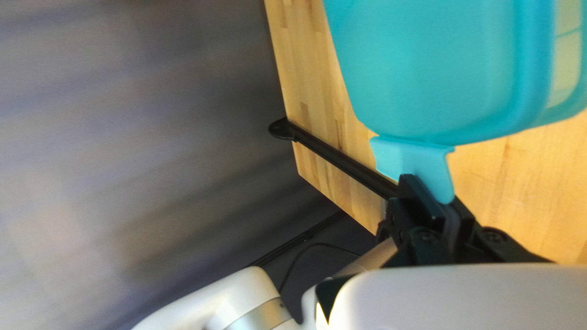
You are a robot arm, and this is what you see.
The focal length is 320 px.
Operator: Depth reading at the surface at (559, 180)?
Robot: 28.3 centimeters.
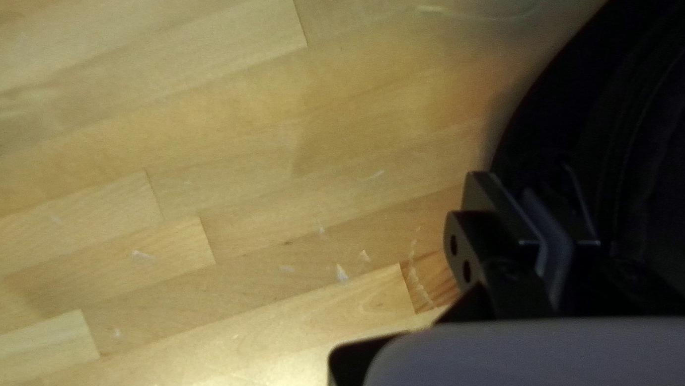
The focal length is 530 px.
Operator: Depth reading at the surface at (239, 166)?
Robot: 24.9 centimeters.
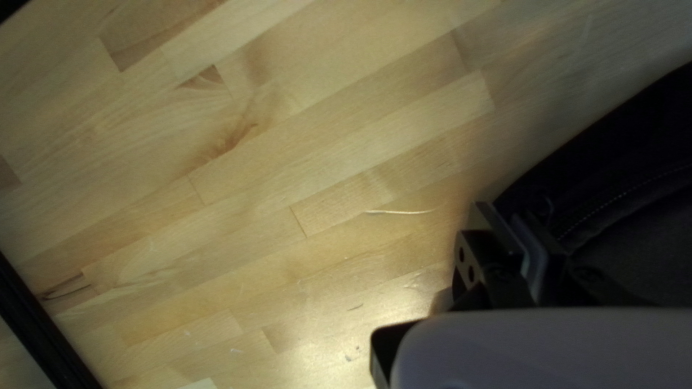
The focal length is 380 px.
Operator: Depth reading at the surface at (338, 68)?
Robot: 25.3 centimeters.
